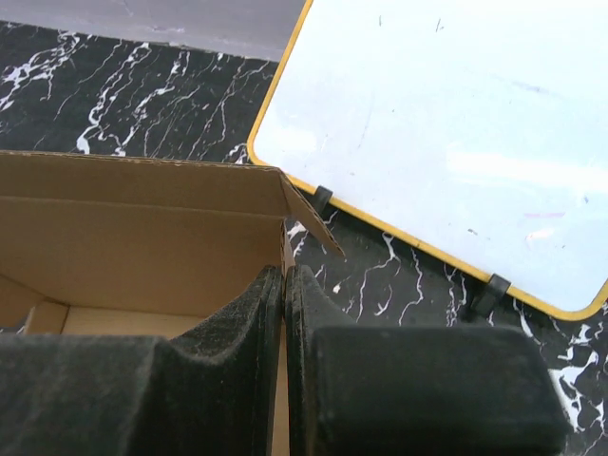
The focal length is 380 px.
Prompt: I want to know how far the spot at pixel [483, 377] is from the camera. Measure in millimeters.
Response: 32 mm

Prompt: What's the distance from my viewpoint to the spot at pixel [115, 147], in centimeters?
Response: 39.1 cm

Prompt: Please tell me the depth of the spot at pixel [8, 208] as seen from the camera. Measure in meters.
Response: 0.166 m

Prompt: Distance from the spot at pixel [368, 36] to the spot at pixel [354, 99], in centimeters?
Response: 5.0 cm

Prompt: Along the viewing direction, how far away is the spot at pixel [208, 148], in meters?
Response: 0.383 m

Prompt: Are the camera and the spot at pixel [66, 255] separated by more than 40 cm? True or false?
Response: false

